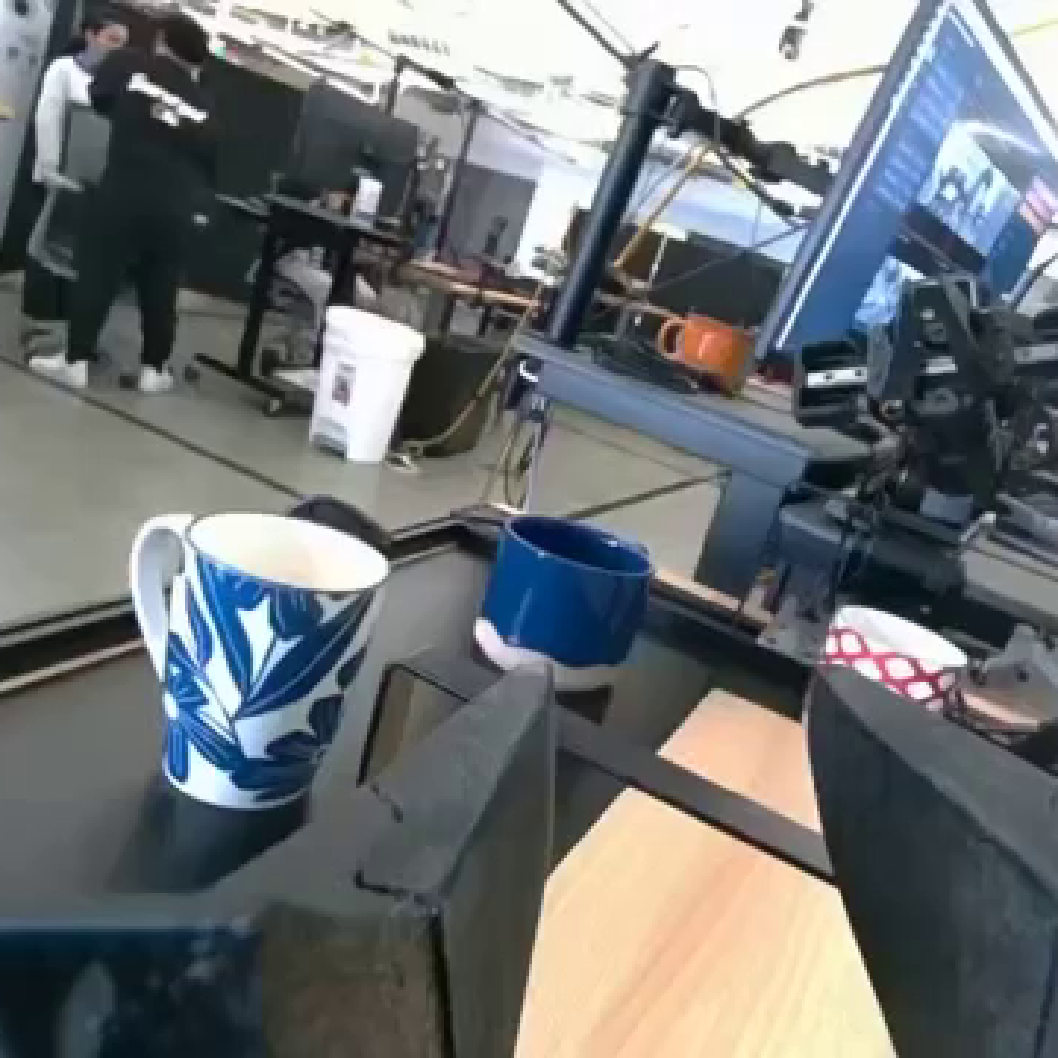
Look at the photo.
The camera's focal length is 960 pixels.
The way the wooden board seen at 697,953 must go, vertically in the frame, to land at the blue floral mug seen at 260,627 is up.
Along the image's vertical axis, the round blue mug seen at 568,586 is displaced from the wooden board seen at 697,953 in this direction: up.
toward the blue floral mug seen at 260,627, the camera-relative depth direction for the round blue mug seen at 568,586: closer
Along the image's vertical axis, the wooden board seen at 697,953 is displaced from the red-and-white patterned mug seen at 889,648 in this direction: down.
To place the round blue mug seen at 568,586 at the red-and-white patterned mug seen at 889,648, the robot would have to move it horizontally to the right in the image.
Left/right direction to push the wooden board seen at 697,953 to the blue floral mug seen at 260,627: left.
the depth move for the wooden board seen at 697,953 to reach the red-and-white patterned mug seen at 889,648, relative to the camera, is farther
